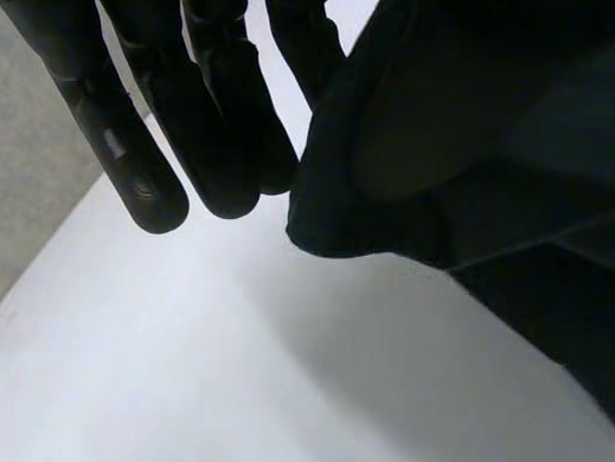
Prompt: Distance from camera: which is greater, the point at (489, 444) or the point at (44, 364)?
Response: The point at (44, 364)

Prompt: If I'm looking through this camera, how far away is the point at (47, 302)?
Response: 50.8 cm

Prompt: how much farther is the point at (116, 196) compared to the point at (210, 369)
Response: 24.2 cm

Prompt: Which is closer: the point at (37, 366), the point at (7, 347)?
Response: The point at (37, 366)

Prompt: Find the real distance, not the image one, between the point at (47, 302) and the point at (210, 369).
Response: 31.2 cm

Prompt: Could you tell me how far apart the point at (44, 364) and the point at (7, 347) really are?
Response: 12.2 cm

